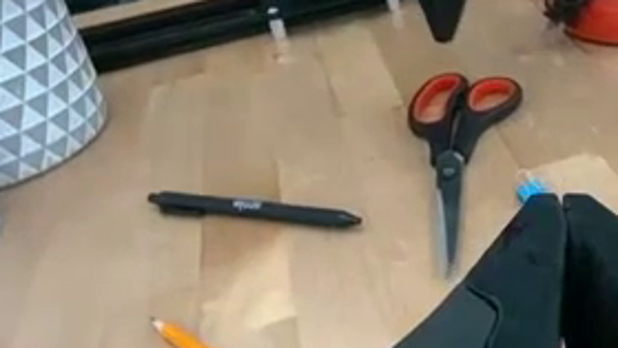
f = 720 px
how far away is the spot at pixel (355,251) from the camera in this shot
39.7 cm
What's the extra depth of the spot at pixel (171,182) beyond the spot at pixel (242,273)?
9.4 cm
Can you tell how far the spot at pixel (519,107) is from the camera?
46.9 cm
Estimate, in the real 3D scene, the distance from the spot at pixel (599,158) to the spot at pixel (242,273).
21.3 cm
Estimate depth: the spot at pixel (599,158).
40.4 cm
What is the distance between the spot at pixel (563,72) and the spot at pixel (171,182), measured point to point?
28.0 cm
